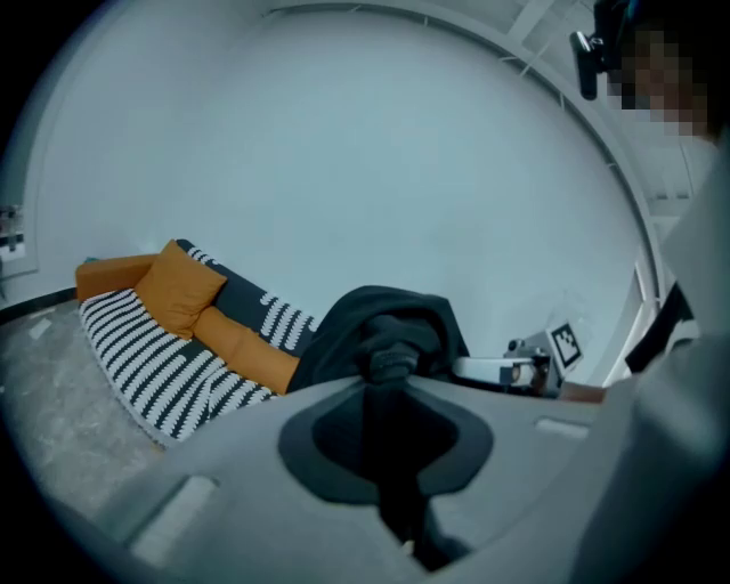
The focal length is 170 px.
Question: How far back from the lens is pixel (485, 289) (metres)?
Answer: Close to 0.819 metres.

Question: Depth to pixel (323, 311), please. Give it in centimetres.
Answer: Maybe 83.7 centimetres.

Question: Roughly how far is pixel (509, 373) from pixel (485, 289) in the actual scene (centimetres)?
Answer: I get 81.9 centimetres.

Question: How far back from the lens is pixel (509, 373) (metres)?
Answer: I'd say 0.150 metres.

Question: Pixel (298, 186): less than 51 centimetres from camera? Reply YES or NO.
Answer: NO

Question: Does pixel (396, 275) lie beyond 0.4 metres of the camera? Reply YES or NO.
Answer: YES

